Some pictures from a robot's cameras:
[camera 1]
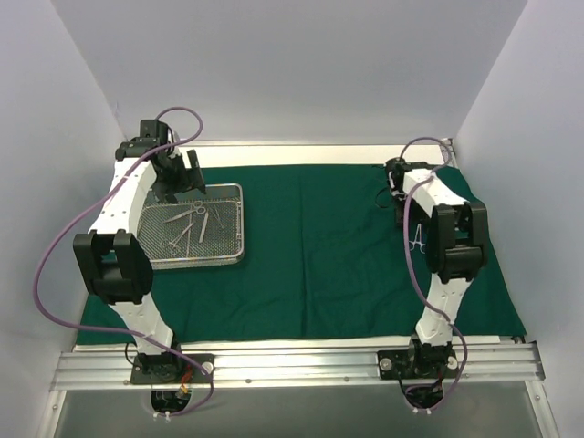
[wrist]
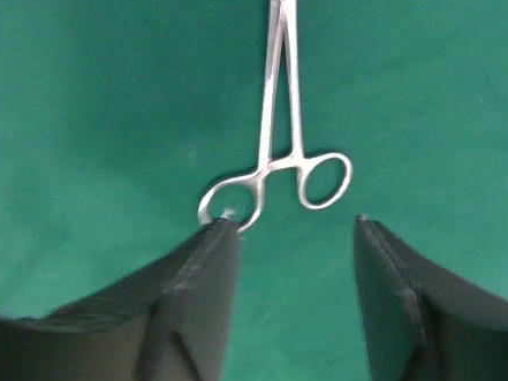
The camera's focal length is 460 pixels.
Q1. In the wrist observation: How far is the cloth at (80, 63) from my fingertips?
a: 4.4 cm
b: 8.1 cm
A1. b

